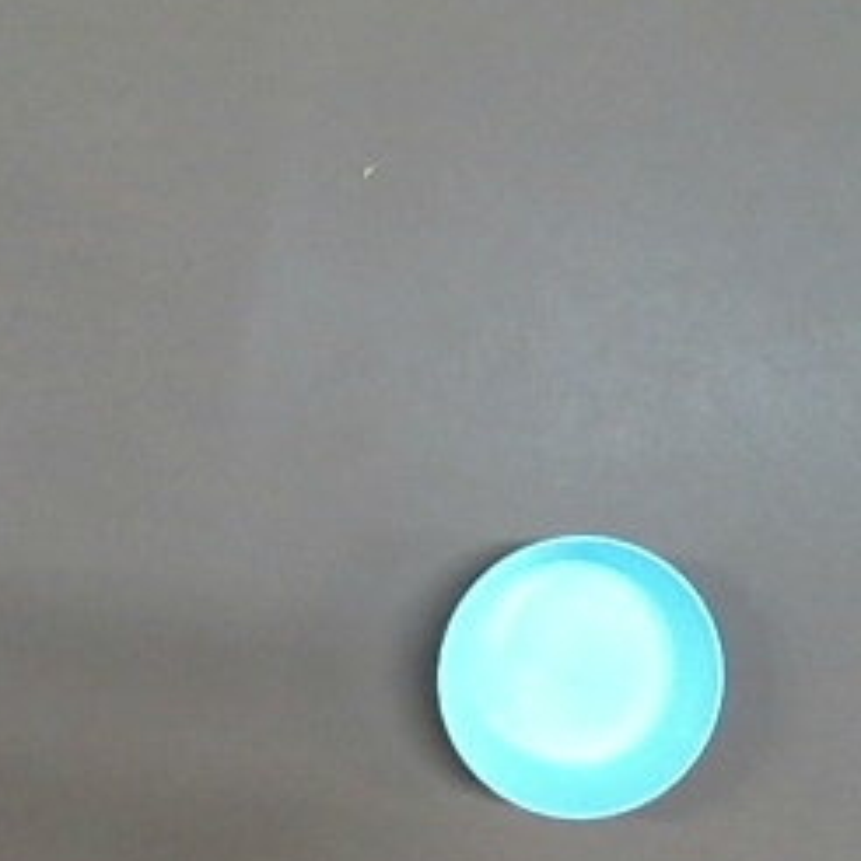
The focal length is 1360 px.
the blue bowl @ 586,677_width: 12.5cm
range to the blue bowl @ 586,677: 60.7cm
